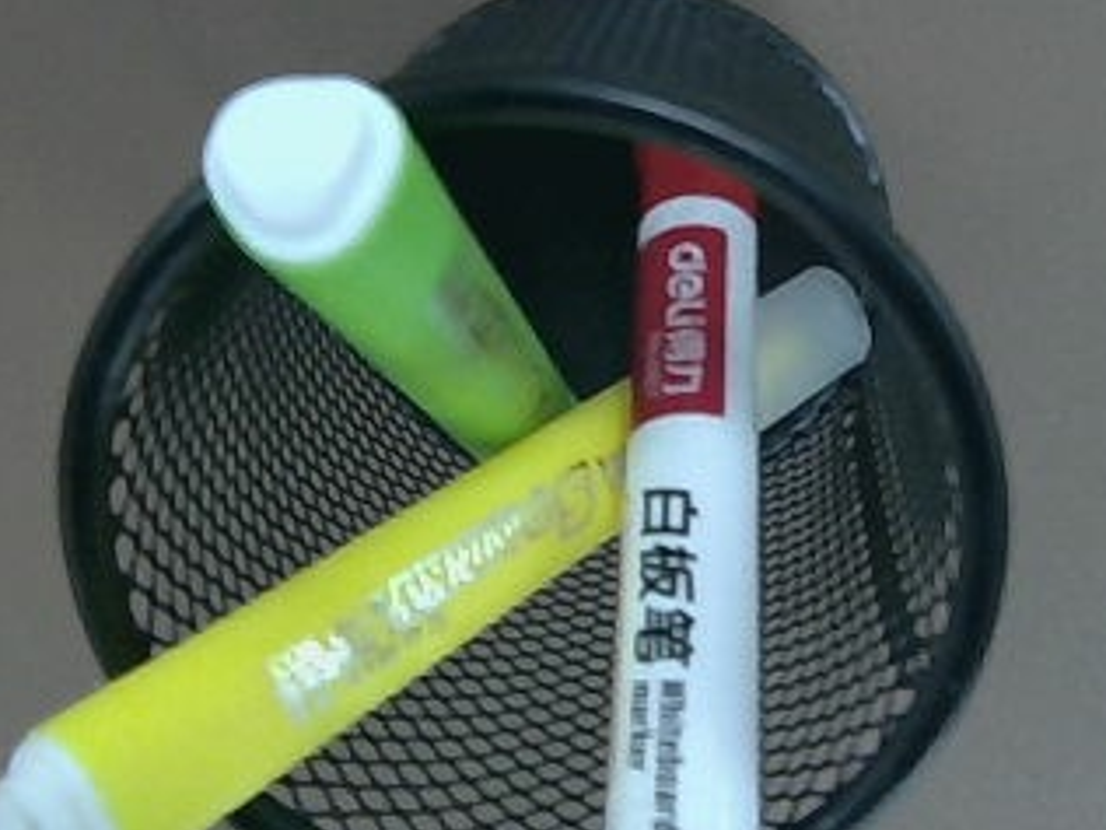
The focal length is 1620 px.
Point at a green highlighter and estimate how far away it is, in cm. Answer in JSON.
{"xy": [418, 281], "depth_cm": 13.3}
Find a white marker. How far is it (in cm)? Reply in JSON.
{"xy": [673, 649], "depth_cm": 15.3}
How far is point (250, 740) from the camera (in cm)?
14.1
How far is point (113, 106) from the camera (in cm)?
23.7
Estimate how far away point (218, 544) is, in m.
0.18
